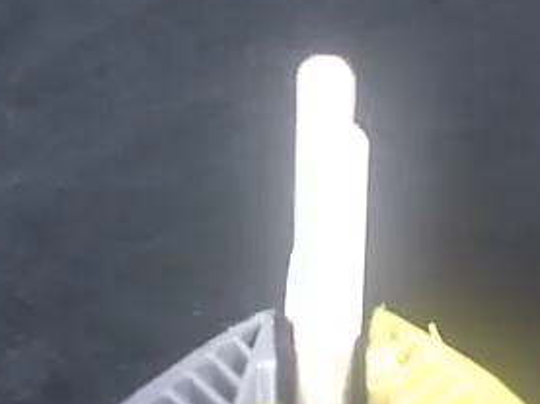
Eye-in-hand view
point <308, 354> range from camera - 5 inches
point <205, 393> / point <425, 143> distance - 3 inches
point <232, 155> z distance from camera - 6 inches
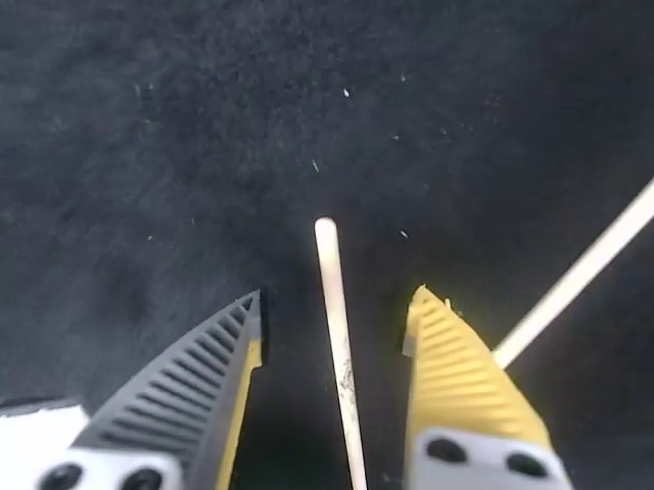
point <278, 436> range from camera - 7 inches
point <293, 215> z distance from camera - 5 inches
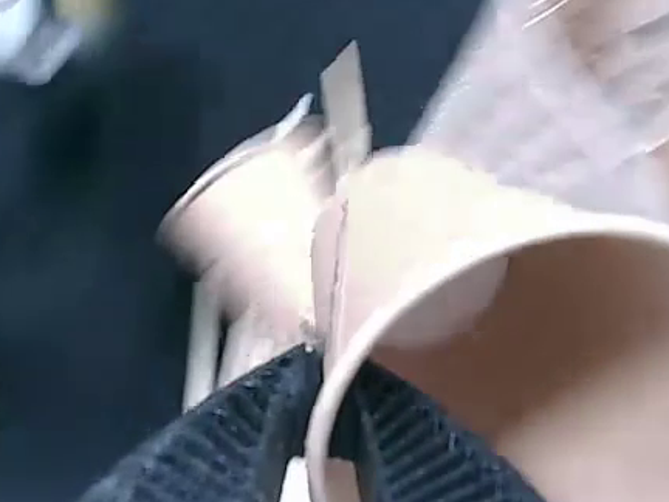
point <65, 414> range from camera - 13 inches
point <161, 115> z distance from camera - 14 inches
